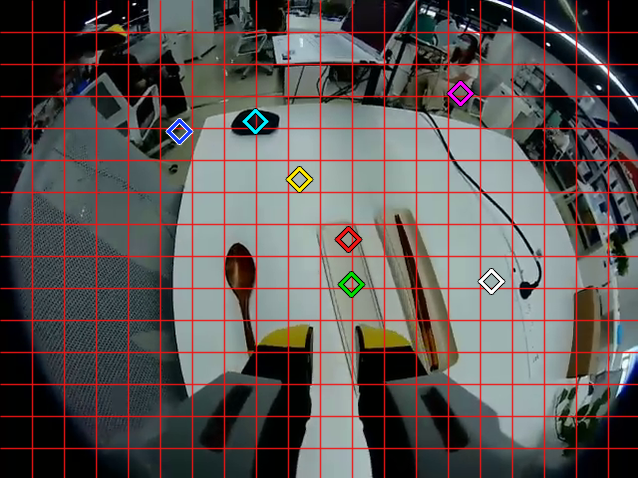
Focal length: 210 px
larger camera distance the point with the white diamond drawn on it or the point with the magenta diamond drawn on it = point with the magenta diamond drawn on it
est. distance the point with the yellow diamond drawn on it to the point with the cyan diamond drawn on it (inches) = 7
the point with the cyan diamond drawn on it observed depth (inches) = 14
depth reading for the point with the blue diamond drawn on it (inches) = 56
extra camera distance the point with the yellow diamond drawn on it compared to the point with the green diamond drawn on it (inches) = 3
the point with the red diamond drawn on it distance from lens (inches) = 11
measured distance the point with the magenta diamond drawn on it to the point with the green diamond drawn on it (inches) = 85
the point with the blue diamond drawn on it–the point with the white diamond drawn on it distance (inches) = 89
